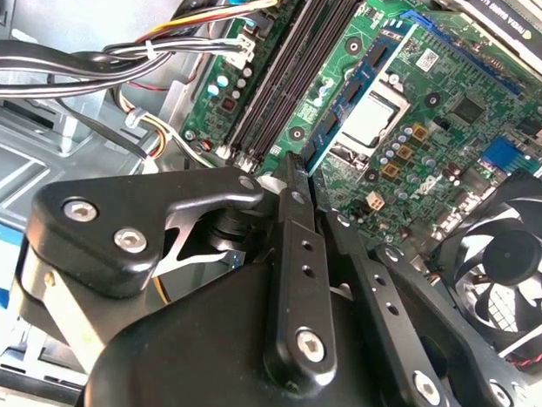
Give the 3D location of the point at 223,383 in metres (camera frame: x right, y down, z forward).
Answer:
(-0.008, 0.031, 0.059)

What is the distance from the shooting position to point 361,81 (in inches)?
6.02

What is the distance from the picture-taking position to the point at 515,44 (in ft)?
0.569

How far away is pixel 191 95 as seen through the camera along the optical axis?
0.266 meters

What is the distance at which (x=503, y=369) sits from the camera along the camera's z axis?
8.7 centimetres

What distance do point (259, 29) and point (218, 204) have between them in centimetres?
16.2

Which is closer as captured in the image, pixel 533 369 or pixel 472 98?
pixel 533 369

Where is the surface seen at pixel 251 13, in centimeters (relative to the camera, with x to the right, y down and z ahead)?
(-1.1, -10.8, 19.4)

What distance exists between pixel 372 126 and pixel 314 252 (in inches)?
7.65

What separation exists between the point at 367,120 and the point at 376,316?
0.206 m

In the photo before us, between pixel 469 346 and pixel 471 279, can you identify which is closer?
pixel 469 346

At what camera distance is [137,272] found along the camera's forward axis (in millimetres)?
70

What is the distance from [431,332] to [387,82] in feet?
0.654

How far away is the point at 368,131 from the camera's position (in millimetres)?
265

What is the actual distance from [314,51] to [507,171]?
17.7cm

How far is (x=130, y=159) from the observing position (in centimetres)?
21.3

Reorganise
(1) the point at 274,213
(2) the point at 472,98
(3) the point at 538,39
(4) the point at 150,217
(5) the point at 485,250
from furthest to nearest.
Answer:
(2) the point at 472,98 → (5) the point at 485,250 → (3) the point at 538,39 → (1) the point at 274,213 → (4) the point at 150,217

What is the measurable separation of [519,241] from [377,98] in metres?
0.134

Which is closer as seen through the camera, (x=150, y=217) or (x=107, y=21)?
(x=150, y=217)

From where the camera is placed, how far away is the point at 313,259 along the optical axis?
0.092 m

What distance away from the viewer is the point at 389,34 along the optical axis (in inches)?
5.72

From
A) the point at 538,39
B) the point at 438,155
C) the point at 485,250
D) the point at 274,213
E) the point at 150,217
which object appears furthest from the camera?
the point at 438,155

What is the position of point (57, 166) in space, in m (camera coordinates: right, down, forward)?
(-0.113, -0.019, 0.181)
